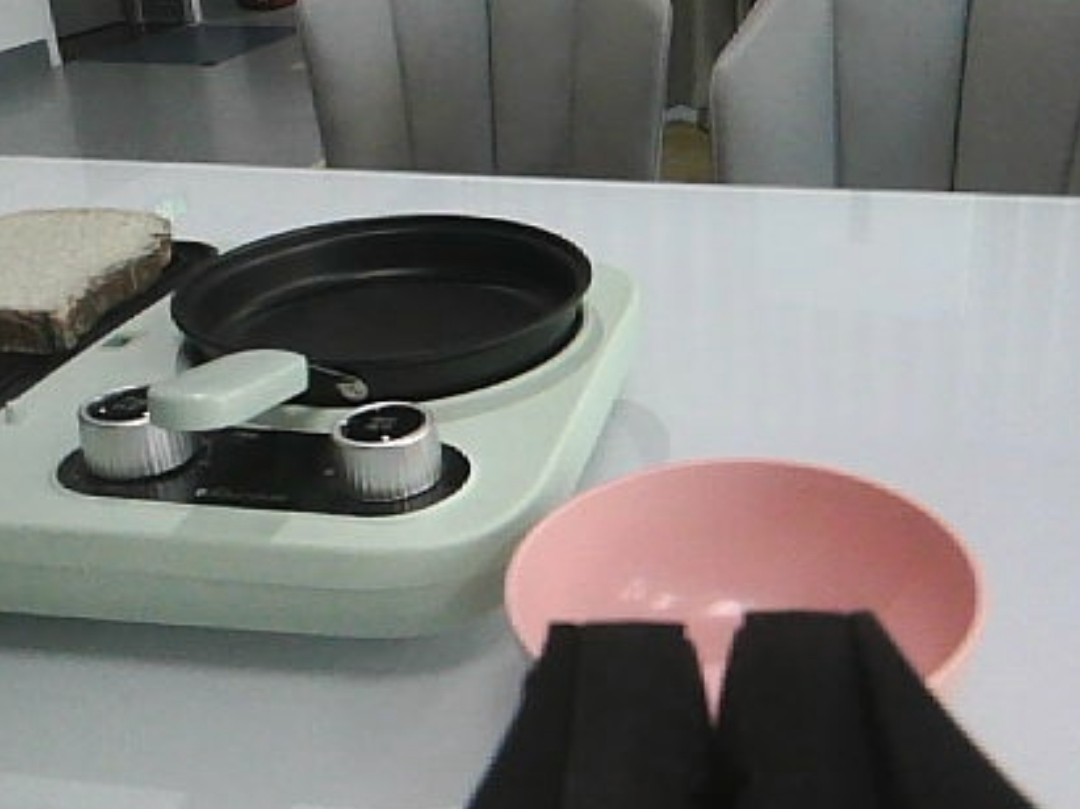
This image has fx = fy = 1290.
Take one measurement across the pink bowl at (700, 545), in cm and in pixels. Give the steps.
Actual size ≈ 13.1 cm
Edge pixels: (505, 596), (977, 563)
Size in the image = √((977 − 505)² + (596 − 563)²) = 473 px
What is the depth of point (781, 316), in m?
0.688
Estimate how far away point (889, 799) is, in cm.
8.8
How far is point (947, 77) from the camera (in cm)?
132.7
